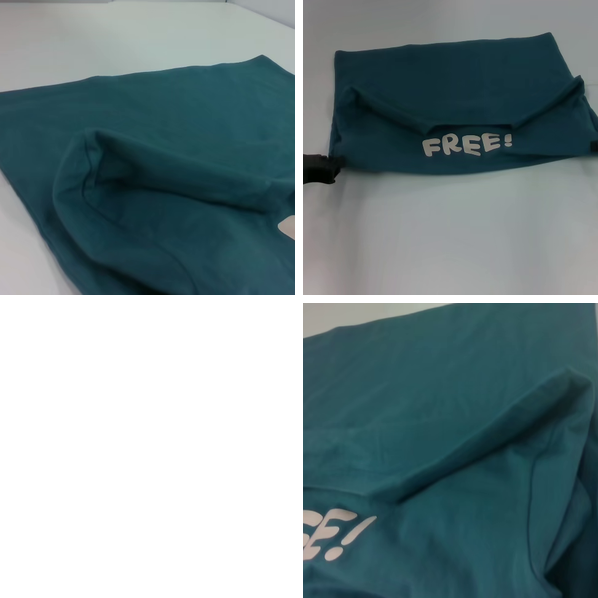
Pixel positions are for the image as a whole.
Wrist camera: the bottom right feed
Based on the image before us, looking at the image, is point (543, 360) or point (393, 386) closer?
point (543, 360)

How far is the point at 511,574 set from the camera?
0.22 m

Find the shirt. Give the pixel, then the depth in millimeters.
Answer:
(440, 426), 358 millimeters

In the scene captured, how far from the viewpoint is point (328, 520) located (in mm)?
326

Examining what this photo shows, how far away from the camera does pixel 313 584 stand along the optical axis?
0.29 m

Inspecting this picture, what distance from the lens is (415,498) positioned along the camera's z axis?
0.31 meters

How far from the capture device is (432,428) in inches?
14.16

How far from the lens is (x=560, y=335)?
386 millimetres

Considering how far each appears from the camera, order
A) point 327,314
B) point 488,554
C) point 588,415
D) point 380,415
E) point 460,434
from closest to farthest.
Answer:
point 488,554 → point 588,415 → point 460,434 → point 380,415 → point 327,314

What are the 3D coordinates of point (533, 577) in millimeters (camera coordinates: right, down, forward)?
(47, 72, 213)

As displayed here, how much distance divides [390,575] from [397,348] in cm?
30.6

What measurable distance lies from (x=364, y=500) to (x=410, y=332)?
26.0 centimetres

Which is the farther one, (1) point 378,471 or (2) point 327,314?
(2) point 327,314

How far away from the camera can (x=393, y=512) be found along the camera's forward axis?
1.013 feet

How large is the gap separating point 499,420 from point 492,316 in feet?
0.70

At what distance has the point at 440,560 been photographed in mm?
258

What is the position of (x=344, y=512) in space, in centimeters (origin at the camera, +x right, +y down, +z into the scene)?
(-9.2, 5.4, 32.7)

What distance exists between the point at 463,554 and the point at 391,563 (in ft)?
0.19
